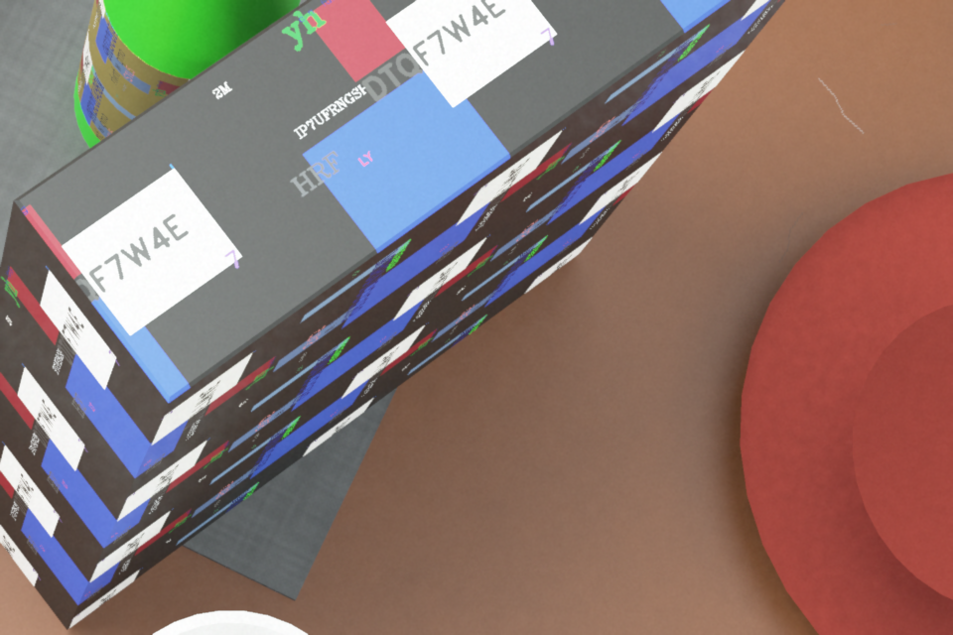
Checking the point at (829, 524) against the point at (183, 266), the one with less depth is the point at (183, 266).
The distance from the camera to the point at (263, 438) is 84 cm.
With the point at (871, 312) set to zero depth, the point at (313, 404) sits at -15 cm.
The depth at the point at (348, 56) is 69 cm.
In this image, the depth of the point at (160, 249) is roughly 67 cm.
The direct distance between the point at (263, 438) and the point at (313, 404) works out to 2 cm.
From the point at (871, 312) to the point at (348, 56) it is 35 cm.
